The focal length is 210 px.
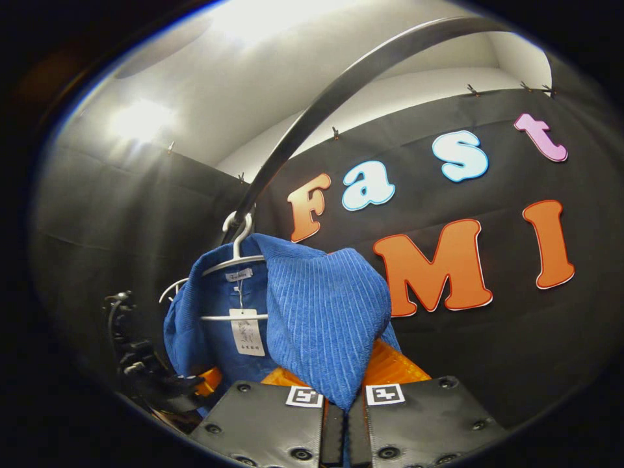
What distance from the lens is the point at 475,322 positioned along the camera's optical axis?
1.394 feet

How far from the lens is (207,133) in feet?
6.504

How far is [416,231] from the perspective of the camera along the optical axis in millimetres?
632

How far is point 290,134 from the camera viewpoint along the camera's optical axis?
162 mm

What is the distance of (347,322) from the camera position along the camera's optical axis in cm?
11.0

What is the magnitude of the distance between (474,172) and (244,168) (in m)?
2.016

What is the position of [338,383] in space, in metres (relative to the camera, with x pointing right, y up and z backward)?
(0.009, -0.078, -0.071)

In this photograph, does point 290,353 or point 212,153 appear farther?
point 212,153

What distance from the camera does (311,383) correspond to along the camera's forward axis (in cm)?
7.3

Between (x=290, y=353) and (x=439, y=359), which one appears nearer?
(x=290, y=353)

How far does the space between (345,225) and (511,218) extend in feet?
2.064

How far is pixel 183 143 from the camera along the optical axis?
202.5 cm

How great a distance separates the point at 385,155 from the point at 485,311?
781 mm

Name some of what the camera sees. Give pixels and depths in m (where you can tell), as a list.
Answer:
- pale ceiling [236, 77]
- curved rail [339, 91]: 0.114 m
- white hanger [236, 260]

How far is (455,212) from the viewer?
553 mm

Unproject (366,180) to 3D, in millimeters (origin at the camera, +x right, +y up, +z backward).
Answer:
(224, 256, -819)

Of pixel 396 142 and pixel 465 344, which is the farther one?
pixel 396 142

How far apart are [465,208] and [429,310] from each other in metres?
0.396
